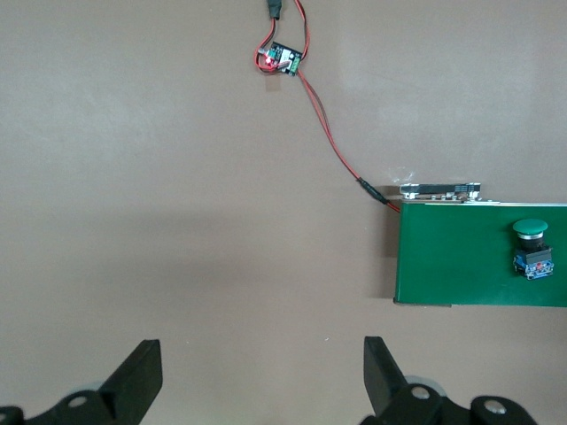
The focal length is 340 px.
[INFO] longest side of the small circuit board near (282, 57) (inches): 2
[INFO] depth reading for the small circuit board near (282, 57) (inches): 20
